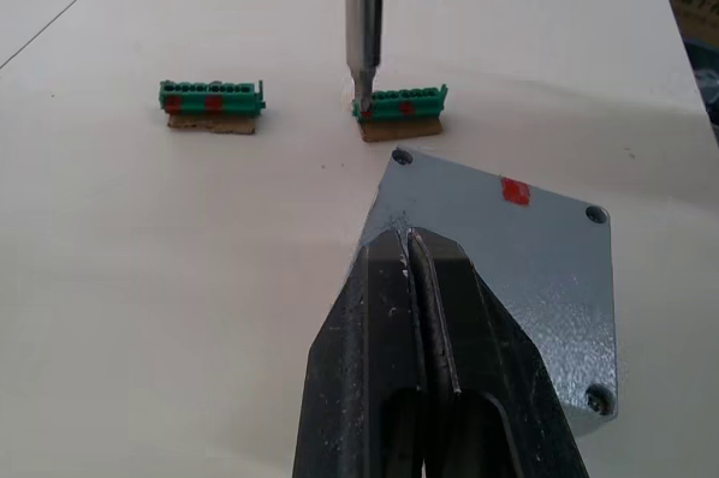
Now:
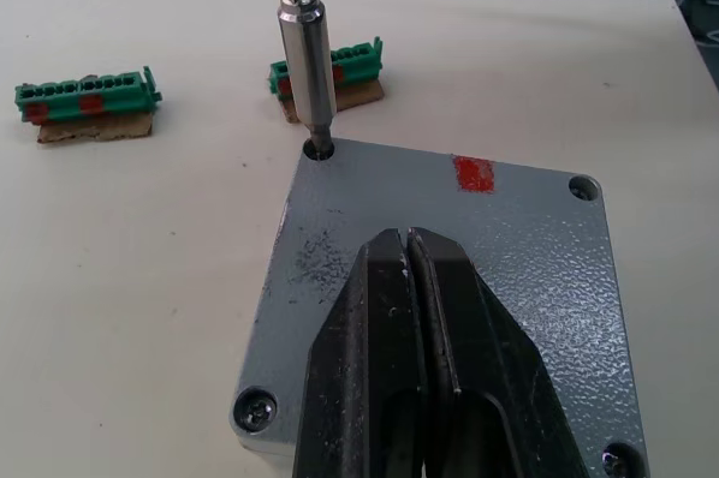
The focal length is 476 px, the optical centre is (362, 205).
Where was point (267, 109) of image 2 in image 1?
[348, 128]
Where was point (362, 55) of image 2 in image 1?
[429, 97]
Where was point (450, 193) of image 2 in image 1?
[496, 204]
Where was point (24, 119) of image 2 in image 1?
[162, 107]
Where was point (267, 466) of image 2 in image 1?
hidden
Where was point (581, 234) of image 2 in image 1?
[589, 248]
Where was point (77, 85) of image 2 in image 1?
[206, 87]
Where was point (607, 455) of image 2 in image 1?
[589, 396]
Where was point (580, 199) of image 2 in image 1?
[592, 222]
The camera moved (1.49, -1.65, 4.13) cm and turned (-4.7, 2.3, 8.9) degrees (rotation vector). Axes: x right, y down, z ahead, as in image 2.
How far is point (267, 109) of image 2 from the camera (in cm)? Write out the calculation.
In image 1: (348, 128)
Lens distortion: small
With the camera's turn undone = (348, 128) rotated by (4.7, -2.3, -8.9) degrees = (313, 92)
Disparity in x = 313 - 267 = 46 px
Pixels from centre = 313 - 362 = -49 px
Depth = (focal length · move right - pixels from centre · move ahead) / disparity = (476 · 1.49 - (-49) · 4.13) / 46 = (709.24 - (-202.37)) / 46 = 911.61 / 46 = 19.8 cm
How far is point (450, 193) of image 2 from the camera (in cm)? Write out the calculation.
In image 1: (496, 204)
Lens distortion: small
With the camera's turn undone = (496, 204) rotated by (4.7, -2.3, -8.9) degrees = (472, 146)
Disparity in y = 146 - 193 = -47 px
Pixels from centre = 146 - 205 = -59 px
Depth = (focal length · move down - pixels from centre · move ahead) / disparity = (476 · (-1.65) - (-59) · 4.13) / (-47) = (-785.4 - (-243.67)) / (-47) = -541.73 / (-47) = 11.5 cm
